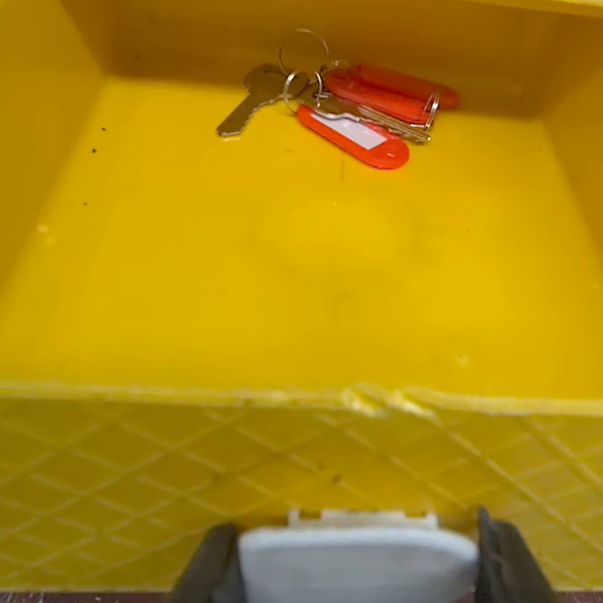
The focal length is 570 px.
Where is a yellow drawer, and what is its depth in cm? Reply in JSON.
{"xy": [299, 269], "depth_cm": 17.0}
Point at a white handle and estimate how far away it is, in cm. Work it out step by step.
Pixel: (358, 571)
Edge pixels: (241, 571), (477, 559)
Size in pixels = √((477 − 241)² + (571 − 559)²) = 236 px
True size ≈ 3.4 cm
Distance = focal length × true size / size in pixels = 570 × 3.4 / 236 = 8.2 cm
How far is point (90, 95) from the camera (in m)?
0.20
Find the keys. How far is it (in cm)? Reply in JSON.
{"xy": [346, 107], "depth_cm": 21.6}
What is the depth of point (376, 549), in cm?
8.2
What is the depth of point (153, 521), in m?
0.09
